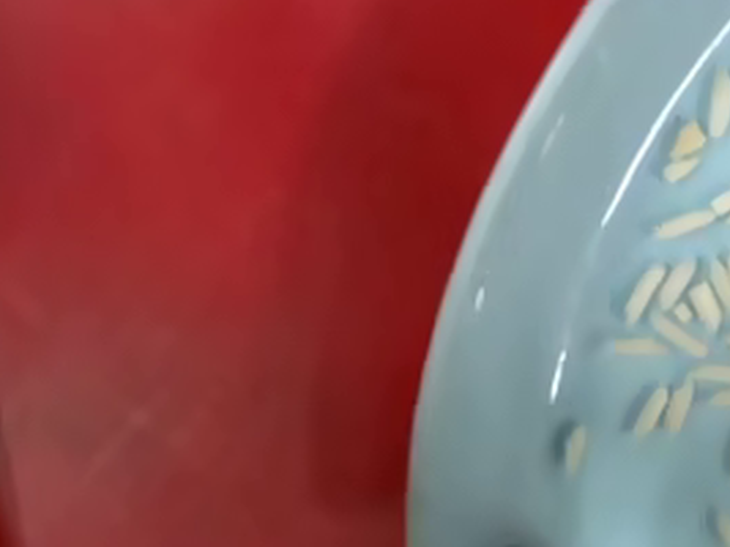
- Report the depth value at the red tray at pixel (113, 192). Write numbers in words.
- One hundred eight millimetres
- How far is the light blue plate at pixel (605, 518) from me, looking through this camera? Write numbers in words.
- One hundred two millimetres
- How far does the point at (427, 315) lie from the point of view of this shot? Write numbers in words.
- One hundred five millimetres
- camera to the point at (381, 192) distance pls
Write numbers in words.
- One hundred one millimetres
- How far is the point at (99, 83) from me, looking through this camera? Write numbers in words.
- One hundred four millimetres
